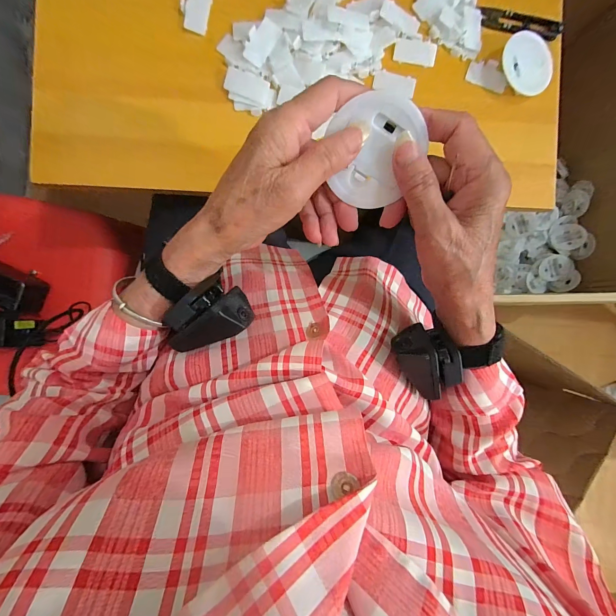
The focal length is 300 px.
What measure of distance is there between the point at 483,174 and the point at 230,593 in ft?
0.760

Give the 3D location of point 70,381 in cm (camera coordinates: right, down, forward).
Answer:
(-17.9, 5.5, 22.3)

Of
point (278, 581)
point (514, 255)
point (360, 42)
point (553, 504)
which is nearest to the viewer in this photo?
point (278, 581)

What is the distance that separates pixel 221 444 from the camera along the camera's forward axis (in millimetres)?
157

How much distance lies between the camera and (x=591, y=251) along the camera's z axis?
715mm

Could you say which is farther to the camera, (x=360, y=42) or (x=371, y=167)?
(x=360, y=42)

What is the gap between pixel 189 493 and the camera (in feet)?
0.455

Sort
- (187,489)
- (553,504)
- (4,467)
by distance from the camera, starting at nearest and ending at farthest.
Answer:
(187,489) → (4,467) → (553,504)

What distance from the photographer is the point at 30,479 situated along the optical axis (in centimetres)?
15.7

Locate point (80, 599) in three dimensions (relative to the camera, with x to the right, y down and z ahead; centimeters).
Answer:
(-8.0, 10.2, 10.4)

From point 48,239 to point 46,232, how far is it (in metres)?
0.012

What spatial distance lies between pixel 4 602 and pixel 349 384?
176 millimetres

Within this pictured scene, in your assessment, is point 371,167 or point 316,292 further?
point 316,292

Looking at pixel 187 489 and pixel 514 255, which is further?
pixel 514 255

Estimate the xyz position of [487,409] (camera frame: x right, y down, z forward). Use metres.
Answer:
(0.146, 0.083, 0.241)

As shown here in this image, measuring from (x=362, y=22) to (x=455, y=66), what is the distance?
11.7cm

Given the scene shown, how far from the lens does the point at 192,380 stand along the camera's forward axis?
231 millimetres

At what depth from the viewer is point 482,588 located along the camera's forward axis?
13.4 centimetres

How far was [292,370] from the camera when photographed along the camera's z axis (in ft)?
0.683

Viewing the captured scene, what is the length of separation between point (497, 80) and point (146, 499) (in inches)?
19.73

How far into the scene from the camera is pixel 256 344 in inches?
9.17

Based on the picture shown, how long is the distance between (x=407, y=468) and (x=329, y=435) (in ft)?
0.177

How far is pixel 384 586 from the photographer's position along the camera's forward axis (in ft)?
0.404
